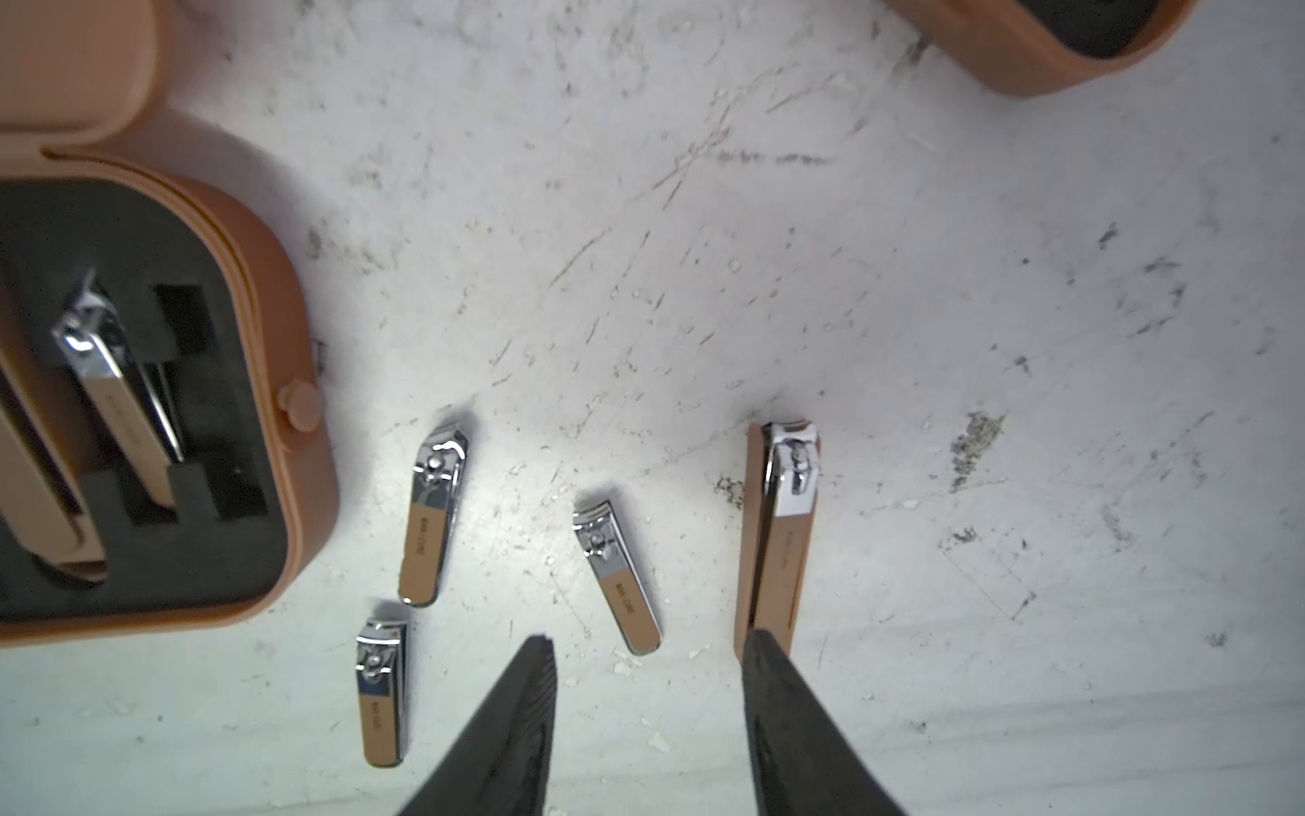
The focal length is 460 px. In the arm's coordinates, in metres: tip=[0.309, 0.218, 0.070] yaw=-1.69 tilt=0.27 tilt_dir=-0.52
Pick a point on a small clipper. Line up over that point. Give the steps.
Small clipper: at (595, 525)
Going straight down, the gripper lands at: (629, 533)
Gap right in the picture ~ -0.011 m
Gap up in the picture ~ 0.007 m
Picture right, in the arm's axes = (cos(yaw), sin(yaw)) = (cos(-1.69), sin(-1.69)) = (-0.119, -0.993)
Picture up, in the arm's axes = (-sin(yaw), cos(yaw)) = (0.993, -0.119)
Move = gap right * picture right + gap up * picture up = -0.011 * (-0.119, -0.993) + 0.007 * (0.993, -0.119) = (0.008, 0.010) m
Goal = tip + move = (0.309, 0.218) + (0.008, 0.010) = (0.317, 0.228) m
Length of the move = sqrt(0.008**2 + 0.010**2) = 0.013 m
Lined up to begin with (within 0.02 m)? 0.013 < 0.02, so yes
